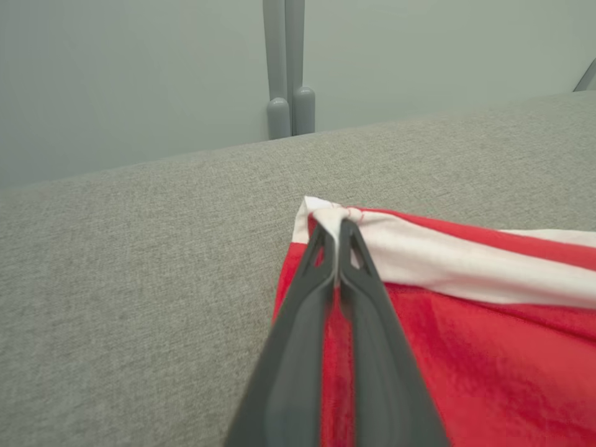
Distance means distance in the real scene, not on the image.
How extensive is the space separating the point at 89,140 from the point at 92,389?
1.415 ft

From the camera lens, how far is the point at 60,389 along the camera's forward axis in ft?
0.364

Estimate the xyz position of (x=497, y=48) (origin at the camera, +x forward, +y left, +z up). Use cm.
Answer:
(59.7, -43.2, 38.0)

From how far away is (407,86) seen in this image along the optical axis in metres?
0.589

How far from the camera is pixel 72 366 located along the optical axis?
11.6 centimetres

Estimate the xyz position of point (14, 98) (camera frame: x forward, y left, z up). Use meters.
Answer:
(0.370, 0.337, 0.149)

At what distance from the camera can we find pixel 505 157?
20.9 centimetres

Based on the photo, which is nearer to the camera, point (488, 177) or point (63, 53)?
point (488, 177)

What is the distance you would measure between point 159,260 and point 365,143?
0.159 m

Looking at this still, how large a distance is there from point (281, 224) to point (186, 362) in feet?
0.249

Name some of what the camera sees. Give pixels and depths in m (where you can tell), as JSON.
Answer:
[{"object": "post", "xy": [293, 69], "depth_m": 0.483}, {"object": "garment", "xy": [519, 323]}]

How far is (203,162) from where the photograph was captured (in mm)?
210

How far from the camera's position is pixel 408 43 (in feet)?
1.700

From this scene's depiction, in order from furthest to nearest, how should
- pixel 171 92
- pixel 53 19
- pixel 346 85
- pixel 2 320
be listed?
pixel 346 85 → pixel 171 92 → pixel 53 19 → pixel 2 320

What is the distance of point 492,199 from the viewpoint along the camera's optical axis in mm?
175

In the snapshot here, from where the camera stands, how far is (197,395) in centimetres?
10.9

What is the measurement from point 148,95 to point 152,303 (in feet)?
1.264

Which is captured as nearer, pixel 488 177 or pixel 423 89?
pixel 488 177
